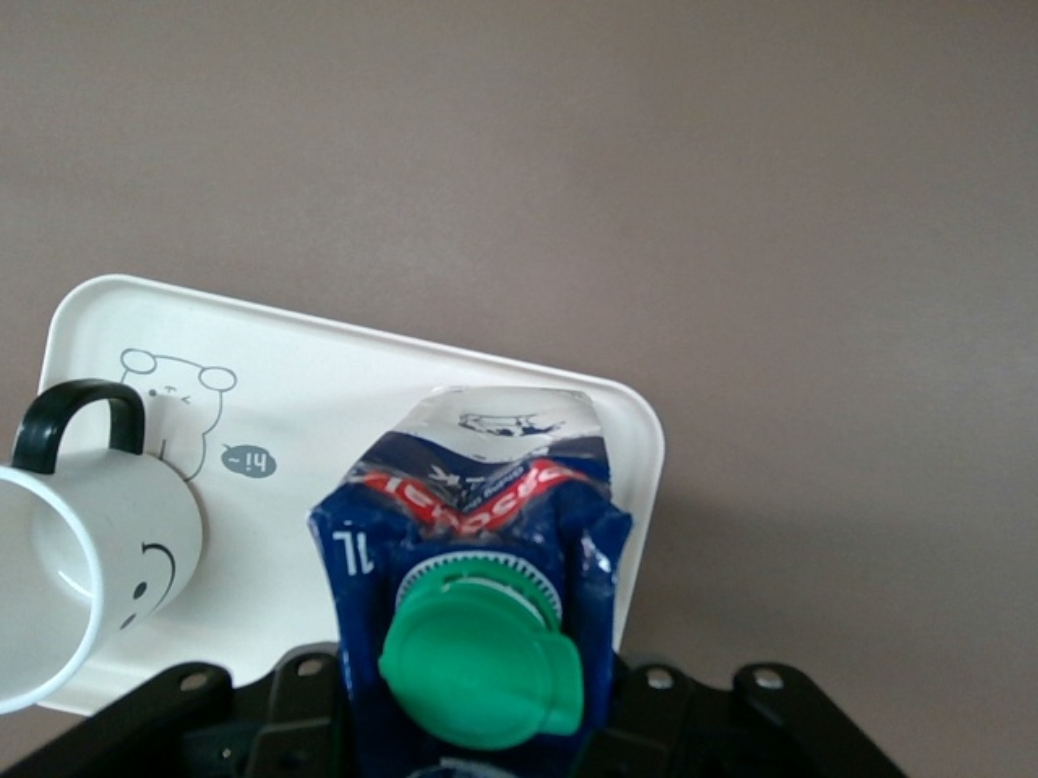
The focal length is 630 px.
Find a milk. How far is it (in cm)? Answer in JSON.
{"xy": [471, 535], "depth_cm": 10.8}
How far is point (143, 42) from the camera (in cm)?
31.5
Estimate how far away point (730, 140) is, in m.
0.316
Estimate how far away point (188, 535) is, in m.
0.304
